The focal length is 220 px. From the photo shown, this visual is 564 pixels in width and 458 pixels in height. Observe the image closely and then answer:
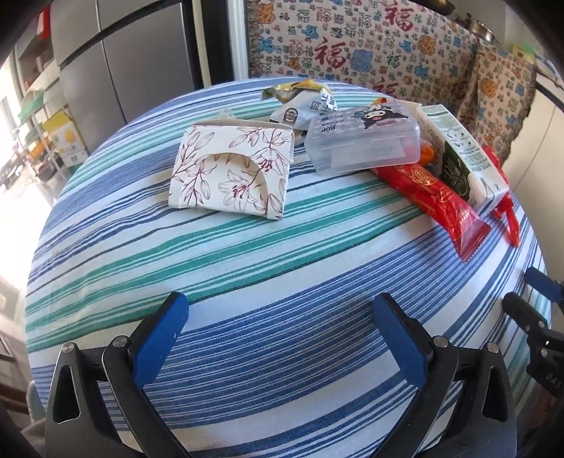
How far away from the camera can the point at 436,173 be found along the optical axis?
0.17 metres

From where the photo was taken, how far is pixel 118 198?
174 mm

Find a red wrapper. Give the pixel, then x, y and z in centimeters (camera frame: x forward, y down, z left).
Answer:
[437,201], at (12.9, -2.4, -11.5)

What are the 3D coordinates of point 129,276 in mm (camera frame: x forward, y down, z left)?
(127, 30, 109)

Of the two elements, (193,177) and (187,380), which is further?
(193,177)

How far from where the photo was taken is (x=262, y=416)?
8.3 centimetres

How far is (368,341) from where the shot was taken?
0.11 m

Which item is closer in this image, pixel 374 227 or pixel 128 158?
pixel 374 227

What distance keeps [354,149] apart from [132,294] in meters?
0.19

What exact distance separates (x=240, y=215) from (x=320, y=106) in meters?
0.12

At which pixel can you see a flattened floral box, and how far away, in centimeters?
(231, 173), 14.2 centimeters

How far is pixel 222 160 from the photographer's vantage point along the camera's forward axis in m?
0.14

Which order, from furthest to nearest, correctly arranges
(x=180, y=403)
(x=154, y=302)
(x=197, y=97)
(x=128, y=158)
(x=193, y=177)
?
(x=197, y=97) > (x=128, y=158) > (x=193, y=177) > (x=154, y=302) > (x=180, y=403)

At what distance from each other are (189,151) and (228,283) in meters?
0.10

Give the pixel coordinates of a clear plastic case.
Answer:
(363, 141)

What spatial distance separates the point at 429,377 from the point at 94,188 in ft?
1.05

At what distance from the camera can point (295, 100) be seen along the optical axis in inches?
6.82

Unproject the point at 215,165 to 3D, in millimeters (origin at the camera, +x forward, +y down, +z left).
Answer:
(141, -47, 45)

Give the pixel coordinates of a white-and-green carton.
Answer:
(462, 159)

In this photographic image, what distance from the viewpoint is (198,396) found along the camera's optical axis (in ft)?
0.29

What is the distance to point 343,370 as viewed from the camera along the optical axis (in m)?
0.10
